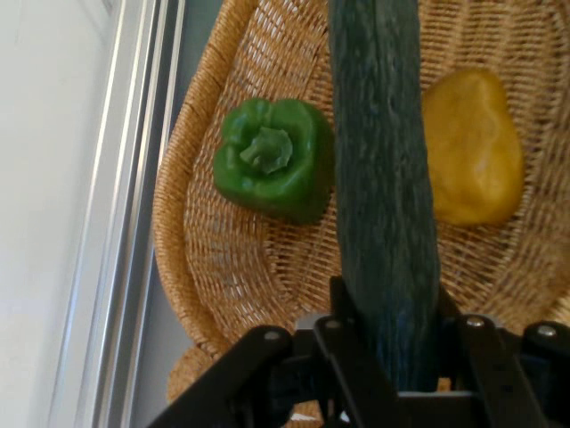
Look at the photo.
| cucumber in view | yes |
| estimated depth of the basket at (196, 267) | 35.3 cm |
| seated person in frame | no |
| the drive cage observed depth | not in the image |
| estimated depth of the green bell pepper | 31.6 cm |
